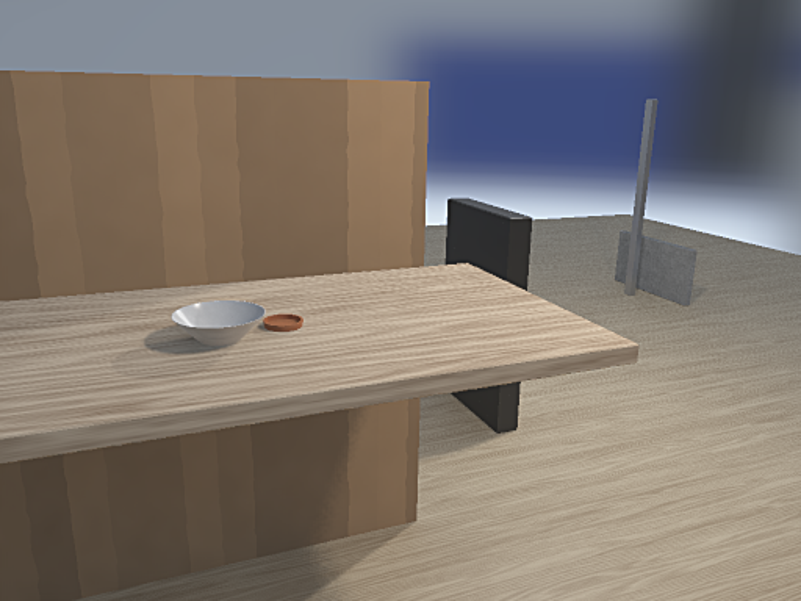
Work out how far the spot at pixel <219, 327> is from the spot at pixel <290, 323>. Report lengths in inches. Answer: around 5.9 inches
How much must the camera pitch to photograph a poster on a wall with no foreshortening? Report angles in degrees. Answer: around 17 degrees
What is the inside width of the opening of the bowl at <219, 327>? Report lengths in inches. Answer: around 4.9 inches
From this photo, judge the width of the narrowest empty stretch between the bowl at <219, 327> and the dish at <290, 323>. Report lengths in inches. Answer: around 0.9 inches
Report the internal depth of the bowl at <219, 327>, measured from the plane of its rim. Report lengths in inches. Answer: around 1.2 inches
